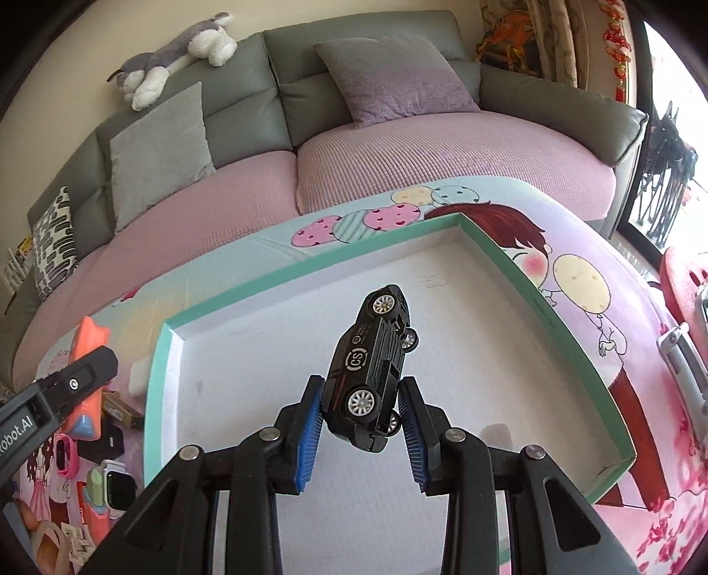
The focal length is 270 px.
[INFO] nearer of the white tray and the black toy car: the black toy car
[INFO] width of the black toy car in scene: 2.9 cm
